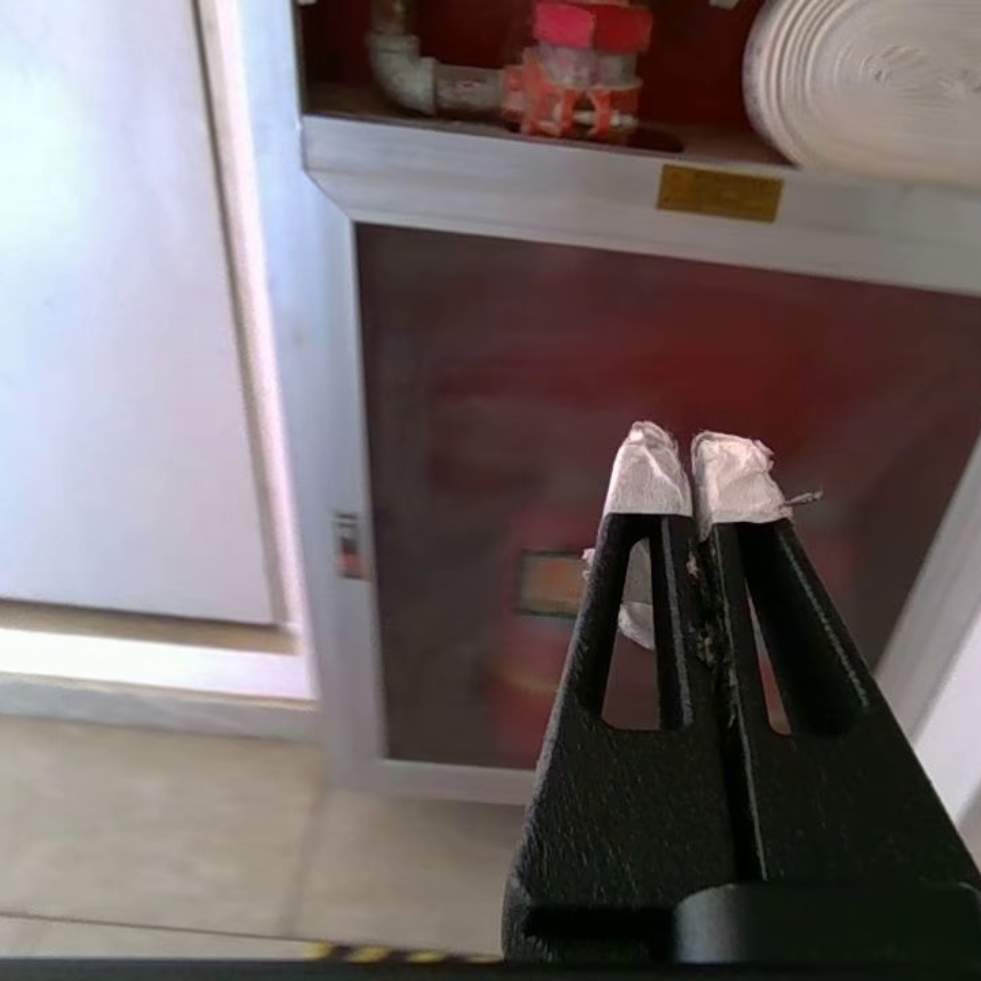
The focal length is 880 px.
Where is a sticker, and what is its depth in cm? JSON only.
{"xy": [702, 192], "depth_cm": 65.0}
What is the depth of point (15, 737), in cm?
130.7
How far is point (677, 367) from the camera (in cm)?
74.3
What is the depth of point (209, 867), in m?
1.208
